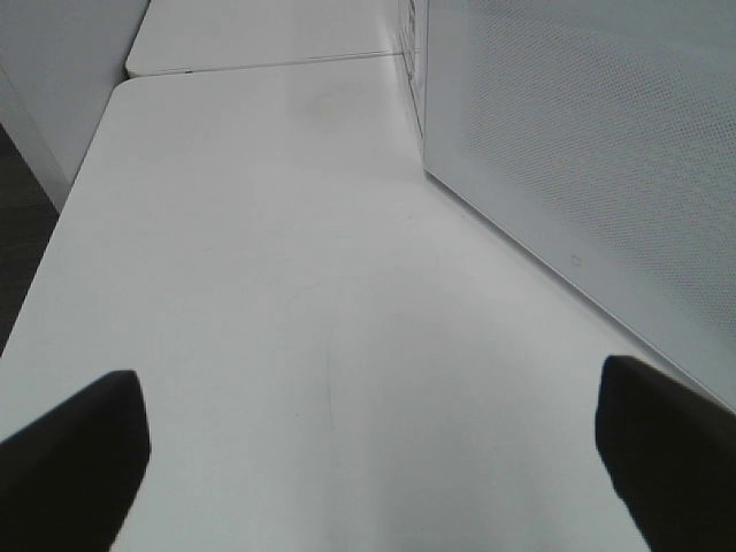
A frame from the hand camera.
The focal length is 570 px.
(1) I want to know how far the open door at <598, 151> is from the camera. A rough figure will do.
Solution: 36 cm.
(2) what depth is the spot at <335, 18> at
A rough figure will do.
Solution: 79 cm.
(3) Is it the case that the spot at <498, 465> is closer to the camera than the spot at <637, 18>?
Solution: No.
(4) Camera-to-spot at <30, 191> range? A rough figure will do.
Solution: 195 cm.
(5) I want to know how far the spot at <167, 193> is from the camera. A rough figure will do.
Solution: 56 cm.
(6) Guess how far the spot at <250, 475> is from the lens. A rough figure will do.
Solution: 36 cm.
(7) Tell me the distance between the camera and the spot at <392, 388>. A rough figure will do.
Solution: 40 cm.
